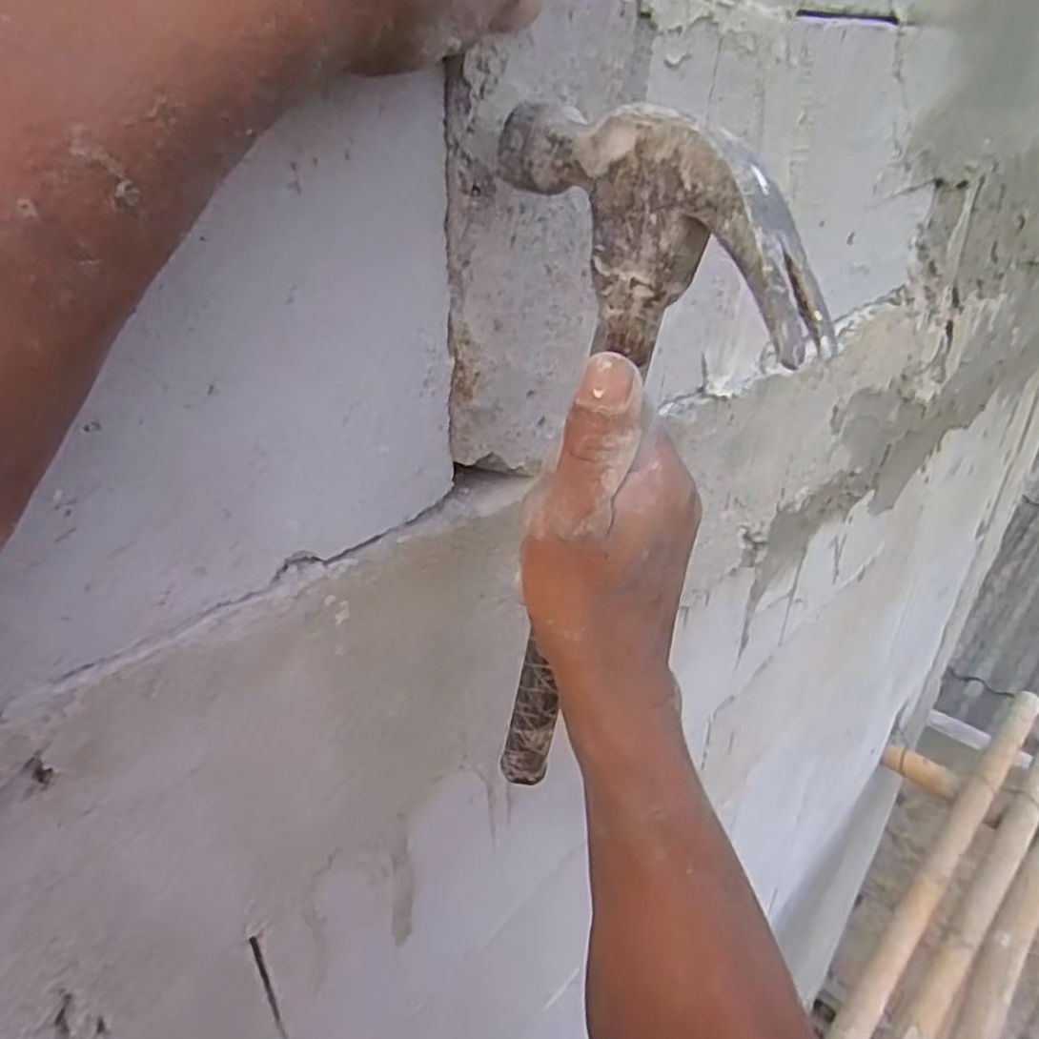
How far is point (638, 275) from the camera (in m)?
0.269
